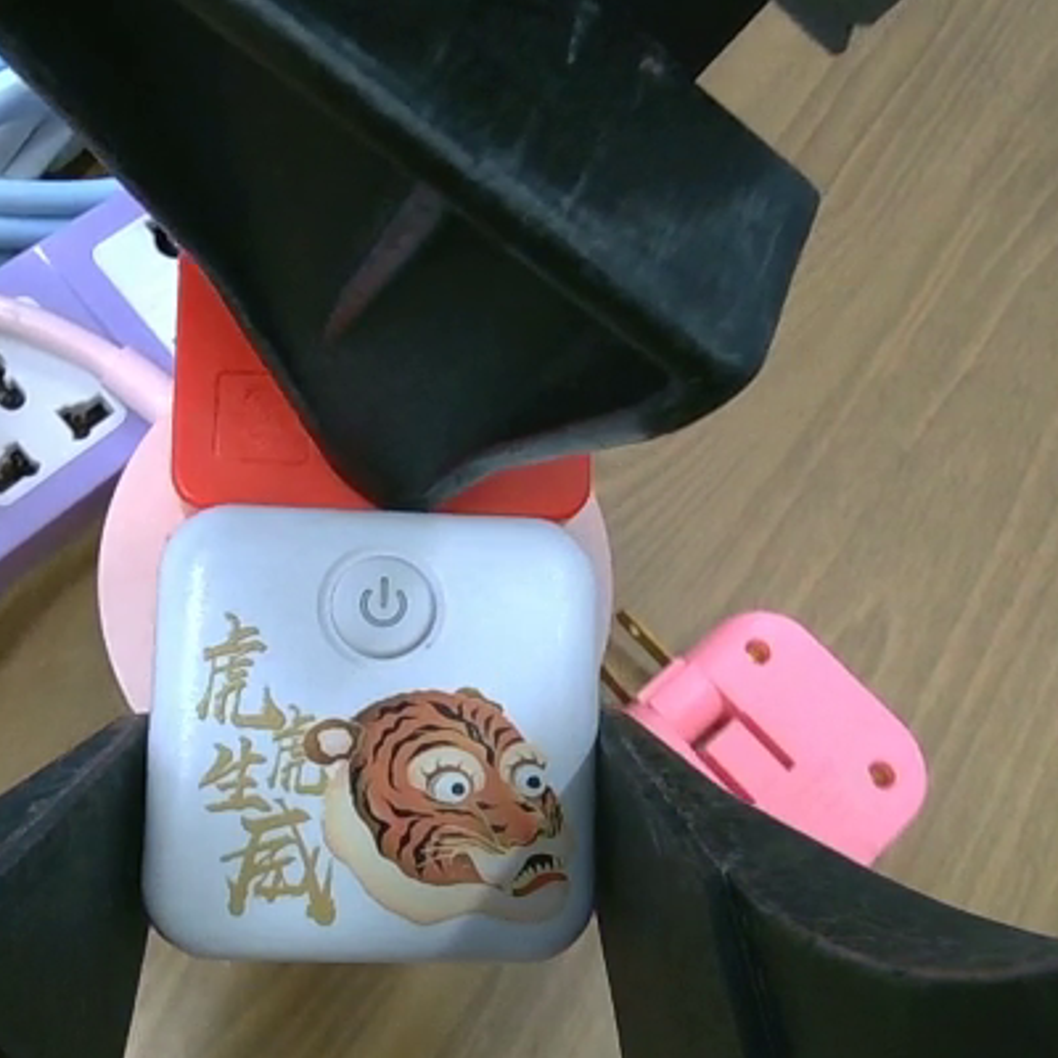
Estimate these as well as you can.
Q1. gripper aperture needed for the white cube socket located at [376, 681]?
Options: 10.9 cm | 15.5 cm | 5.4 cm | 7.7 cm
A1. 5.4 cm

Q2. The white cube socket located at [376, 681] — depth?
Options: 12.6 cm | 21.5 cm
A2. 12.6 cm

